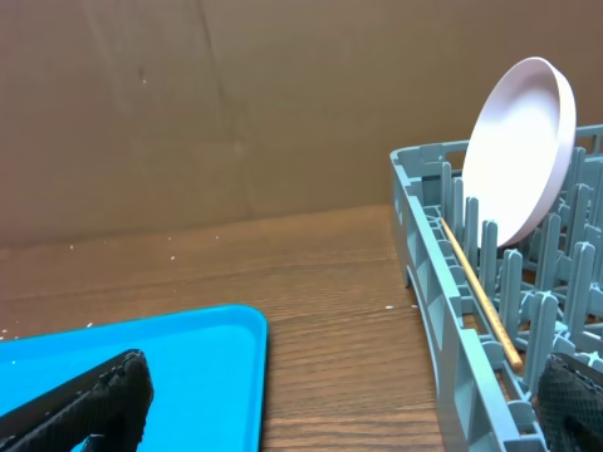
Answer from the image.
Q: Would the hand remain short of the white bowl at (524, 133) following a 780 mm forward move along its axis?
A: No
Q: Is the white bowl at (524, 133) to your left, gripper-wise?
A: No
